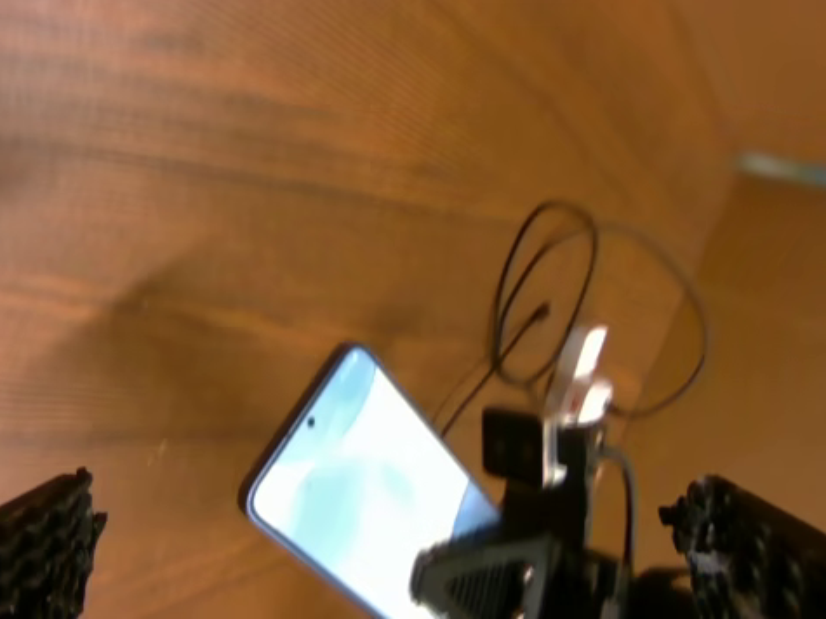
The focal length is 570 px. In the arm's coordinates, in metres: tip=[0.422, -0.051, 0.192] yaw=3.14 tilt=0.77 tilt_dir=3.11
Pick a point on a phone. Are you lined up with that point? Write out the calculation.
Phone: pixel (360, 494)
Spot straight below the gripper: (16, 222)
Offset right in the image: about 0.061 m
Offset up in the image: about -0.090 m
Image right, in the arm's axes = (cos(yaw), sin(yaw)) = (cos(3.14), sin(3.14)) = (-1.000, 0.002)
Image up, in the arm's axes = (-sin(yaw), cos(yaw)) = (-0.002, -1.000)
Move = offset right * image right + offset up * image up = 0.061 * (-1.000, 0.002) + (-0.090) * (-0.002, -1.000) = (-0.061, 0.090) m
Target = tip + move = (0.422, -0.051) + (-0.061, 0.090) = (0.361, 0.039) m
Length of the move = sqrt((-0.061)^2 + 0.090^2) = 0.109 m
Lined up (within 0.02 m)? 0.109 >= 0.02, so no
